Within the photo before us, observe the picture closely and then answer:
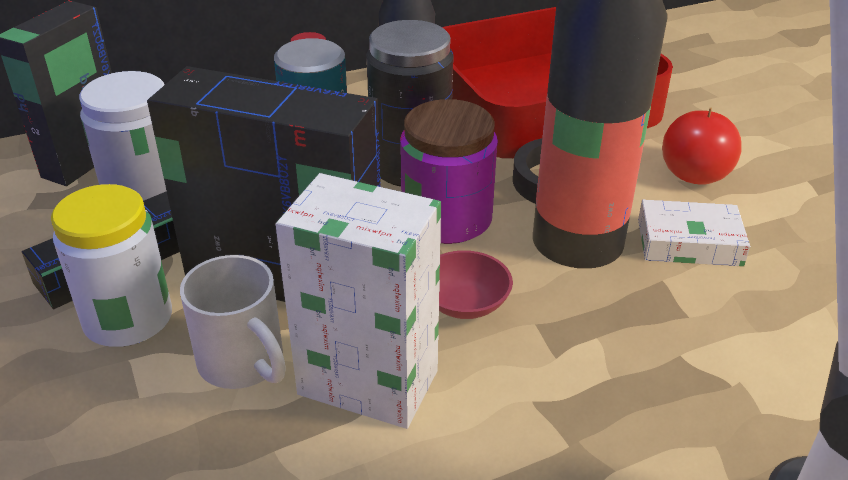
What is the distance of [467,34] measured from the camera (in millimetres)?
1079

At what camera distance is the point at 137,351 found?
28.32 inches

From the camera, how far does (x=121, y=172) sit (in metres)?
0.81

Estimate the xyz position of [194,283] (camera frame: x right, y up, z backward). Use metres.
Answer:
(-0.180, -0.034, -0.683)

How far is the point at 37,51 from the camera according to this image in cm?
82.2

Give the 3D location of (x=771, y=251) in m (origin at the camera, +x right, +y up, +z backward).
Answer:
(0.330, -0.011, -0.827)

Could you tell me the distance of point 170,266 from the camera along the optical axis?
2.642 ft

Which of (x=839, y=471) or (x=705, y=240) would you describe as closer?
(x=839, y=471)

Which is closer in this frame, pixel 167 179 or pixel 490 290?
pixel 167 179

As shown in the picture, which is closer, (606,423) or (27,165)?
(606,423)

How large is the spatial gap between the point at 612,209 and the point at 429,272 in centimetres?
23.0

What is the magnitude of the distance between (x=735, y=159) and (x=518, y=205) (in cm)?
22.4

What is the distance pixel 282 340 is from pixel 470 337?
0.16 m

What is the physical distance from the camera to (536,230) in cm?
82.1

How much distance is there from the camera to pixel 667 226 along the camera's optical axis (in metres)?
0.81

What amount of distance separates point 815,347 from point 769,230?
16.0cm

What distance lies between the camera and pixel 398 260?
556 mm

